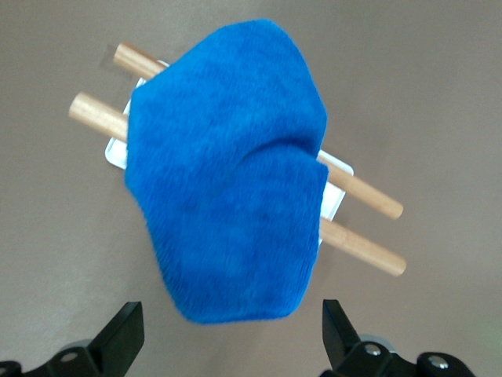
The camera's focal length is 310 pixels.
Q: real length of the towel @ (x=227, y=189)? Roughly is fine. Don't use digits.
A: one hundred fifty-eight millimetres
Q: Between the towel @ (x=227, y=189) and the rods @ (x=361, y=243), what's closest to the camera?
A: the towel
